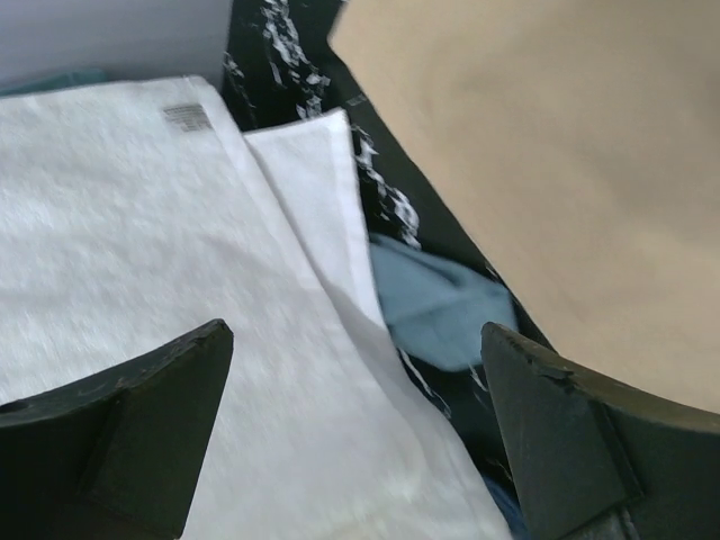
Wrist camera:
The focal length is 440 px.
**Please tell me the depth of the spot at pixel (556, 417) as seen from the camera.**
Approximately 0.093 m.

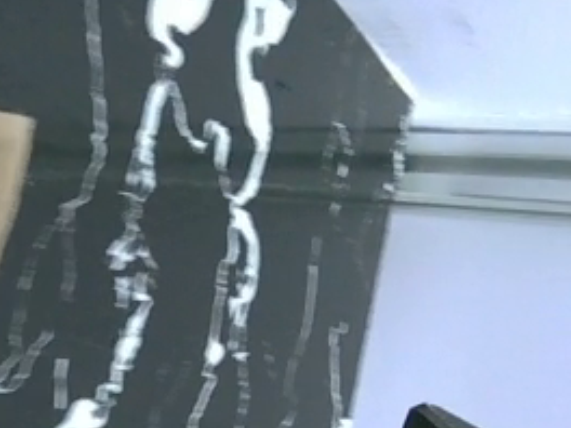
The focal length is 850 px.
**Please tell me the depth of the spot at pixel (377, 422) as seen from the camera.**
Approximately 0.385 m.

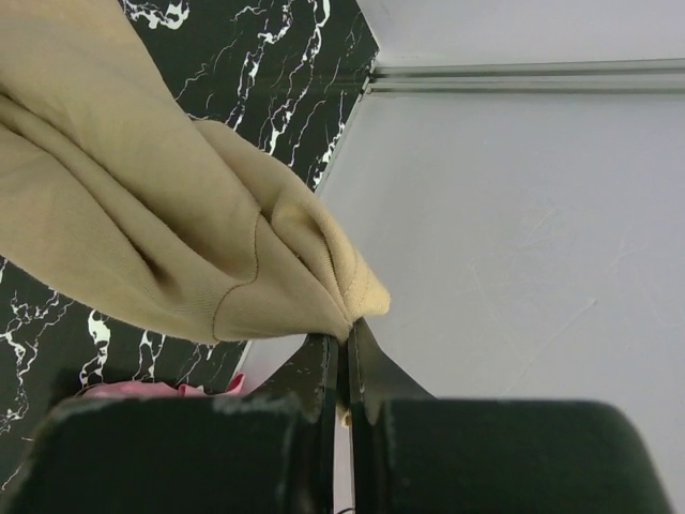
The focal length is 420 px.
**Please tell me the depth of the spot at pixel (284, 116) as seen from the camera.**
Approximately 0.472 m.

